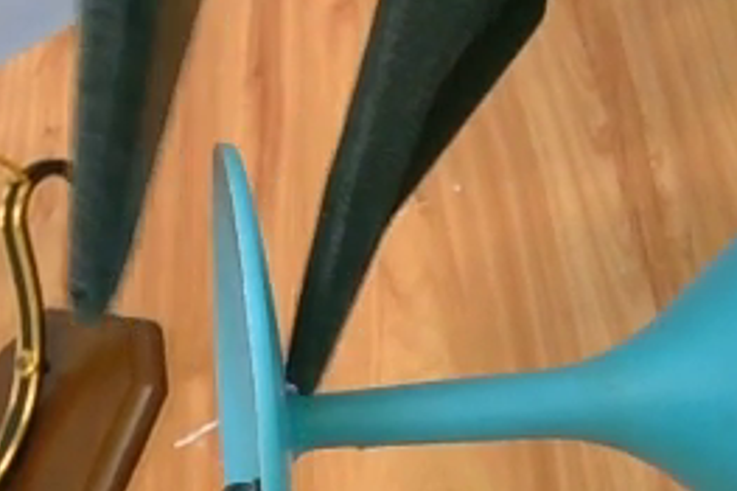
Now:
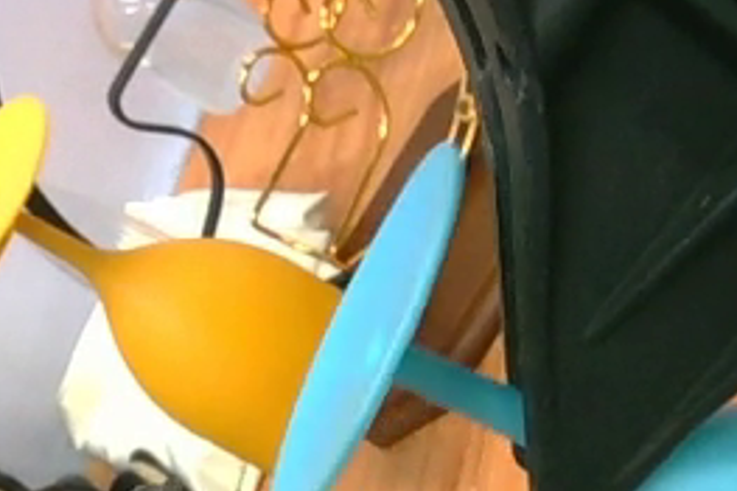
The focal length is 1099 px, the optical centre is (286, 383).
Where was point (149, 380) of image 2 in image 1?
out of view
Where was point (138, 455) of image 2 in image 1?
out of view
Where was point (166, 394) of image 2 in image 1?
out of view
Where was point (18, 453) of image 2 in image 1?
out of view
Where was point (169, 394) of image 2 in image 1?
out of view
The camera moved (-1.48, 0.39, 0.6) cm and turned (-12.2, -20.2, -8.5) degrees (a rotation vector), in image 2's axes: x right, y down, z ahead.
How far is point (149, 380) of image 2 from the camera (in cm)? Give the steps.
Match in image 1: out of view, so can't triangulate
Depth by eye ~ 40.9 cm
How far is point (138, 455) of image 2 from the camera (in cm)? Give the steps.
Match in image 1: out of view, so can't triangulate
Depth by eye ~ 65.7 cm
